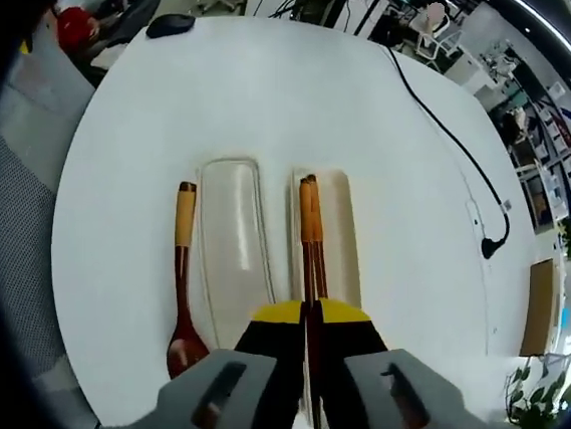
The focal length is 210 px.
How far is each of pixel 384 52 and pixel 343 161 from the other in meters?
0.417

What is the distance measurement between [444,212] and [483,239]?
0.128m

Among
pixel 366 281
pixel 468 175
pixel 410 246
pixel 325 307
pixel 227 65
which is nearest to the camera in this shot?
pixel 325 307

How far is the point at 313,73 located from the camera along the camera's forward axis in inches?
10.29

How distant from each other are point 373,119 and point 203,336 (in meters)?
0.319

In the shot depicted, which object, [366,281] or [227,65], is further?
[227,65]

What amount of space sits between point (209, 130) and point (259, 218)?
0.105m

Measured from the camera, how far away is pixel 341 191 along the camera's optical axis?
181 mm

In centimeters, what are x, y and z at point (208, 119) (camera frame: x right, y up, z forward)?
(-8.3, 9.8, 19.7)

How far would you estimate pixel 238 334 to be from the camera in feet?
0.474

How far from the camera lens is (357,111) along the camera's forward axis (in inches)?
10.03

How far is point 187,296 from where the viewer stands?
5.62 inches

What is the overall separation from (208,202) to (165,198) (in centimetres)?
4.1

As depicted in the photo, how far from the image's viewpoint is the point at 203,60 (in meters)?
0.226

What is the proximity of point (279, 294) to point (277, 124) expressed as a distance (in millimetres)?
169

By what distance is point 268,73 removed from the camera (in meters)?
0.240

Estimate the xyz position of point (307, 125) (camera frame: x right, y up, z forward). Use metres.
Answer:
(0.024, 0.101, 0.224)

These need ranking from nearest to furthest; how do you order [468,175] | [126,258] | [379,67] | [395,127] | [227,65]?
[126,258]
[227,65]
[395,127]
[468,175]
[379,67]

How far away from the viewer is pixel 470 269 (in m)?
0.224

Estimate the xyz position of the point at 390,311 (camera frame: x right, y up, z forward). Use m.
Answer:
(0.103, -0.100, 0.179)

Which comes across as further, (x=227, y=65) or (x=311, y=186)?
(x=227, y=65)

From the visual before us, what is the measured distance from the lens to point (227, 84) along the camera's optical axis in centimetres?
21.9

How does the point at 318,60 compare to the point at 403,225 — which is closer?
the point at 403,225
